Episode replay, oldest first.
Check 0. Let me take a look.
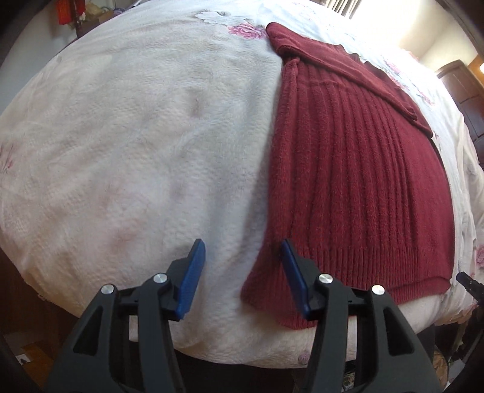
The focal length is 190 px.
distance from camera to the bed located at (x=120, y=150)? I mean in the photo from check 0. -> roughly 13.2 centimetres
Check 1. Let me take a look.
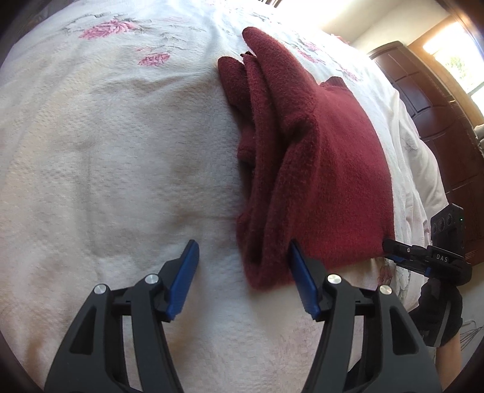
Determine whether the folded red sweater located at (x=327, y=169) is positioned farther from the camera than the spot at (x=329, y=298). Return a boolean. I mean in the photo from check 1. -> true
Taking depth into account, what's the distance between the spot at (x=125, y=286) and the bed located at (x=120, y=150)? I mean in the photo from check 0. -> roughly 11.1 centimetres
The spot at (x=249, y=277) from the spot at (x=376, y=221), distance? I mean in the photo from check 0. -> roughly 14.6 centimetres
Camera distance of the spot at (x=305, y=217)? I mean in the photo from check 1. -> roughly 12.2 centimetres
